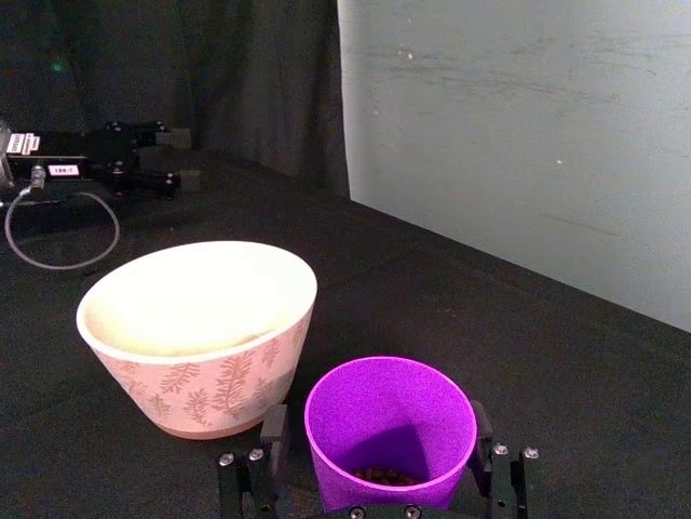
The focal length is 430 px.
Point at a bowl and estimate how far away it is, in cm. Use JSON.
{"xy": [216, 378], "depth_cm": 20.4}
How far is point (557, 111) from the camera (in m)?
0.638
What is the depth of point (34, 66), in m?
0.664
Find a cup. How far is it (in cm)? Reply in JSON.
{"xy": [389, 416], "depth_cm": 17.0}
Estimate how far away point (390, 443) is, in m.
0.173
